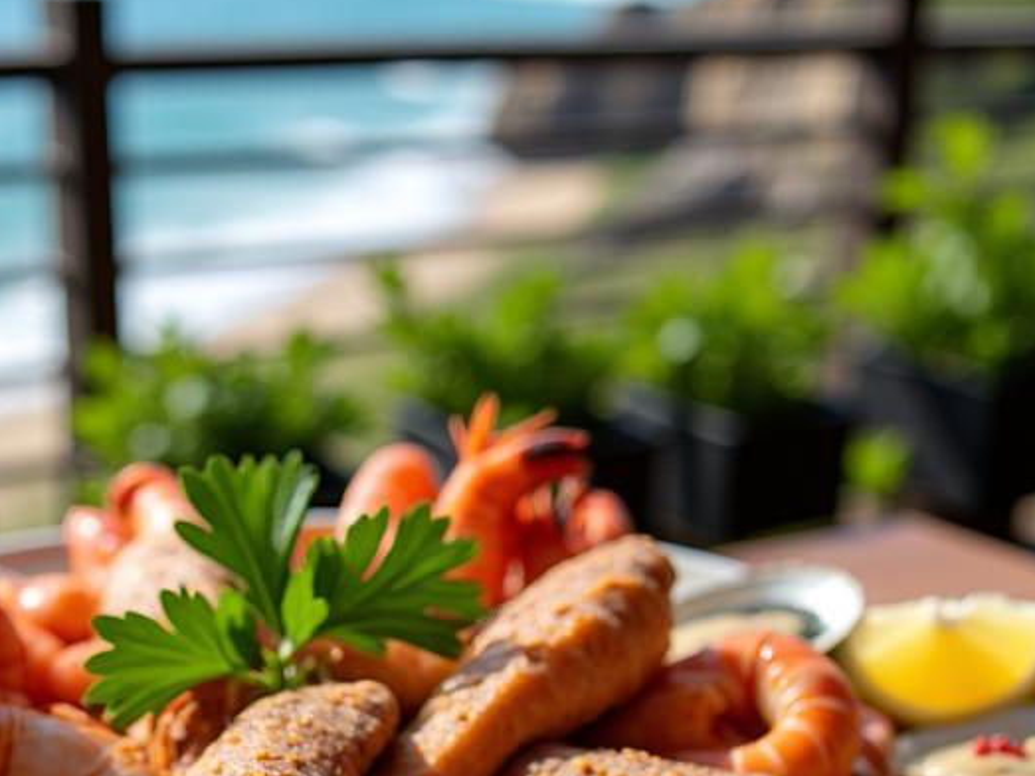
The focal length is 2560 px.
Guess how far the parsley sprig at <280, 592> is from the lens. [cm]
53.1 centimetres

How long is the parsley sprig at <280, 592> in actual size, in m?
0.082 metres

